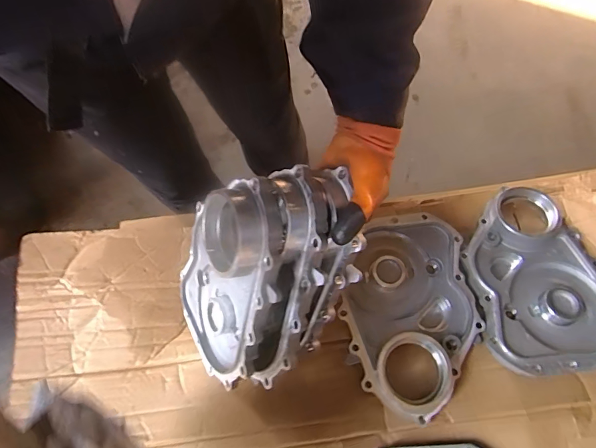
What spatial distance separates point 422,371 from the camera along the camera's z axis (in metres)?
0.52

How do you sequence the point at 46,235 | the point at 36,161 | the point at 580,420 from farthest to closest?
the point at 36,161
the point at 46,235
the point at 580,420

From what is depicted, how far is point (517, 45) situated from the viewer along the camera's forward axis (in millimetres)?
1301

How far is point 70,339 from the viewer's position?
21.89 inches

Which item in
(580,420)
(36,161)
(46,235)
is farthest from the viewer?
(36,161)

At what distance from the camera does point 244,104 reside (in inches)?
22.40

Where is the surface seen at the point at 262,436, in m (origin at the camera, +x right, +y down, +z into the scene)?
(-0.045, 0.269, 0.504)

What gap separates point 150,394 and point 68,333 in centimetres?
14.5

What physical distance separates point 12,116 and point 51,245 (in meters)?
0.74

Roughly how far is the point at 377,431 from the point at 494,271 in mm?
279

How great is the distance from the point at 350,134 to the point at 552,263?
375mm

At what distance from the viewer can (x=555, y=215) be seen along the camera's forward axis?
579mm

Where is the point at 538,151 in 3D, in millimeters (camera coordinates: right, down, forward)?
(734, -221, 1194)

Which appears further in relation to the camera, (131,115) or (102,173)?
(102,173)

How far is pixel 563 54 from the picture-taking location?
4.296 feet

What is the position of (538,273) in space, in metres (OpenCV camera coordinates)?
(0.344, 0.071, 0.559)

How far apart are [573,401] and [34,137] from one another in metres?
1.32

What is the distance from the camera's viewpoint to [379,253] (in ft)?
1.92

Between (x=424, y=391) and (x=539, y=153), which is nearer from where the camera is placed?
(x=424, y=391)

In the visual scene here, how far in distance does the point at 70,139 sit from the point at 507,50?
138.7 cm

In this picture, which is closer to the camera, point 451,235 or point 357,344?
point 357,344

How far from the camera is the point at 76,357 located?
21.66 inches

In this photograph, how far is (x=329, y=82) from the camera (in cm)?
38.4
